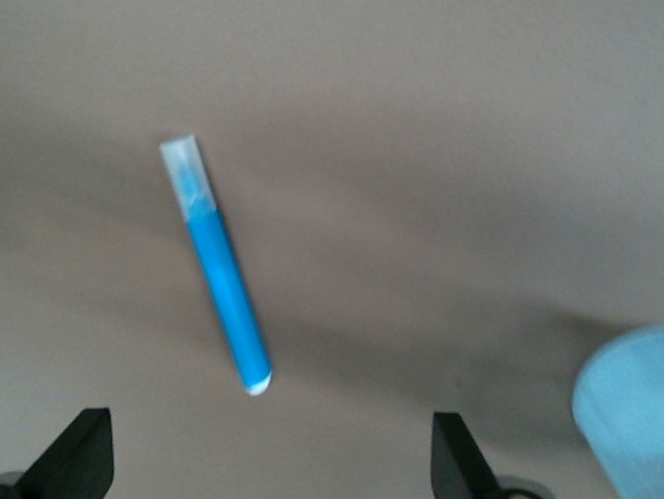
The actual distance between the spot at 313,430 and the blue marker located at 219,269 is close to eleven centimetres.
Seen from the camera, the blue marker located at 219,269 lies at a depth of twenty-six centimetres.
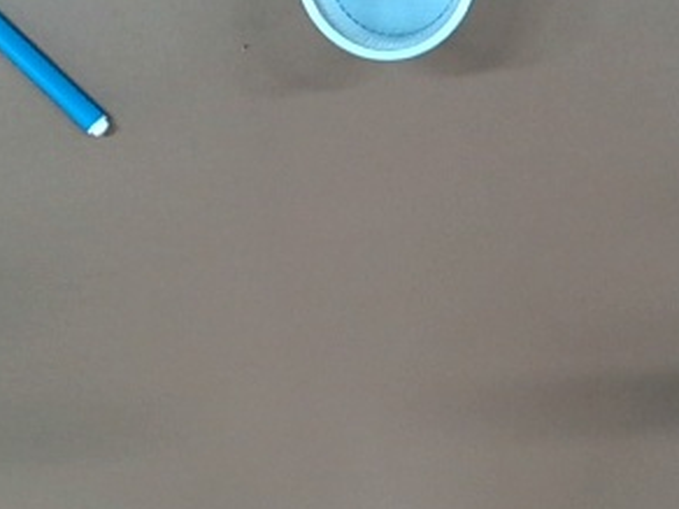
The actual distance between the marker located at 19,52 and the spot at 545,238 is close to thirty-five centimetres.
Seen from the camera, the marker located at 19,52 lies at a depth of fifty-eight centimetres.
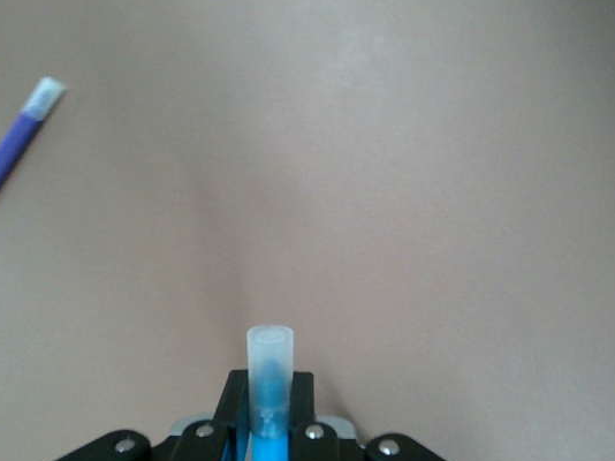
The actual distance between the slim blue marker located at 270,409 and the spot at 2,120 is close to thirty-nine centimetres.
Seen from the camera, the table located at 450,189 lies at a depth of thirty-two centimetres.
